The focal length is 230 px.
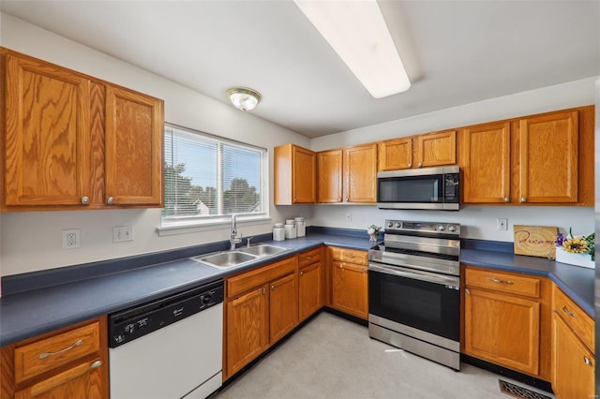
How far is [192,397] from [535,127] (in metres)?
3.35

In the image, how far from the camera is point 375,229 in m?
2.95

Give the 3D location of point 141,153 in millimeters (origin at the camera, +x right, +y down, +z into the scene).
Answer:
(-1100, -321, 1588)

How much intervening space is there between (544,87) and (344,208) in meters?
2.37

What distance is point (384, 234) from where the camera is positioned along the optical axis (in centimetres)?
290

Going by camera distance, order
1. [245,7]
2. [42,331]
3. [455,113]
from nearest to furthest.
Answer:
[42,331] < [245,7] < [455,113]

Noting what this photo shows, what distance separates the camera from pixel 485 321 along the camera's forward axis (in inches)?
75.7

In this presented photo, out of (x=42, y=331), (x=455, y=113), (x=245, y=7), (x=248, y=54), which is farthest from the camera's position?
(x=455, y=113)

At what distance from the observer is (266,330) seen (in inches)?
82.0

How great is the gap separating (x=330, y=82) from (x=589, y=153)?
6.85ft

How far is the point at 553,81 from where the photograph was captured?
2.04 m

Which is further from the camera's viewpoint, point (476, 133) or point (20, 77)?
point (476, 133)

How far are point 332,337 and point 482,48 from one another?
2802 mm

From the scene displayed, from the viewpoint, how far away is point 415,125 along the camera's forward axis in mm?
2852

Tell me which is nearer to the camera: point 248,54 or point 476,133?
point 248,54

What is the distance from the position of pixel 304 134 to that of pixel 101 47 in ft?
8.17

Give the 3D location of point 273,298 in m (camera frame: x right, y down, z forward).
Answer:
(-0.25, 0.93, 2.16)

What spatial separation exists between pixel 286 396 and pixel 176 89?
8.81ft

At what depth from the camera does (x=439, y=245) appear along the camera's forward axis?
247 centimetres

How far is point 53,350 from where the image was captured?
3.36 feet

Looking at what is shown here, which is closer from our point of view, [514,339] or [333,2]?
[333,2]

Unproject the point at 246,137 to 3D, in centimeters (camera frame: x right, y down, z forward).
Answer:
(-64, -74, 272)

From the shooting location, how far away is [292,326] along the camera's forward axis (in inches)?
94.0
